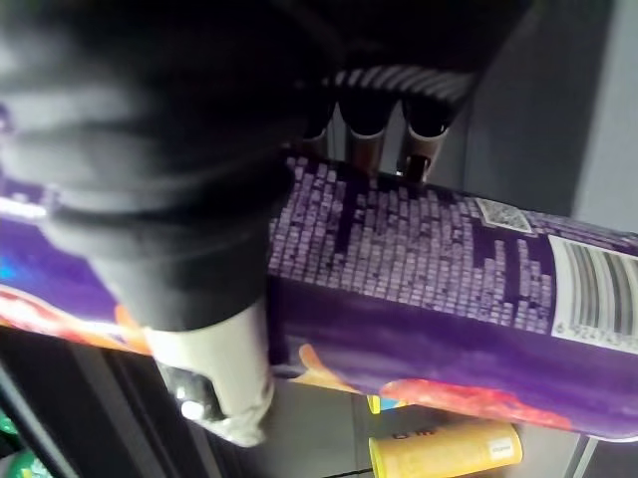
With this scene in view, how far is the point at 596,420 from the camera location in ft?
0.286

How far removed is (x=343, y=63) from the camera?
0.205 ft

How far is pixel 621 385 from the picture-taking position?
8.4 centimetres

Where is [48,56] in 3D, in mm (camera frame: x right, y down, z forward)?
(-32, -23, 35)

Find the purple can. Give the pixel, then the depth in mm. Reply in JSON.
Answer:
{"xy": [449, 289], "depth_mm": 84}

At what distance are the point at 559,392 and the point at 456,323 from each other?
0.037 m

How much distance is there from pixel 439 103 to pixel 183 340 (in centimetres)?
9.4

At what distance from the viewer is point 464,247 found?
89 millimetres

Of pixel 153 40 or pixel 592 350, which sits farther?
pixel 592 350

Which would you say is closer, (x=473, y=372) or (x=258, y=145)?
(x=258, y=145)

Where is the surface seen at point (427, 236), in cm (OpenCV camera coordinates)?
(3.4, -0.4, 8.9)

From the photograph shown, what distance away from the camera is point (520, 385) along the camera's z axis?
85 millimetres

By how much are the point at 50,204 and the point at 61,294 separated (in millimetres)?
25

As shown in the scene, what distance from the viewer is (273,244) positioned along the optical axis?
81 millimetres

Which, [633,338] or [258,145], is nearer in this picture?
[258,145]

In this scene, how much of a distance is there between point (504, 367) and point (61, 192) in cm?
11.0

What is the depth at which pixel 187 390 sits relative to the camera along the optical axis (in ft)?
0.237

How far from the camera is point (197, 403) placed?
74 millimetres
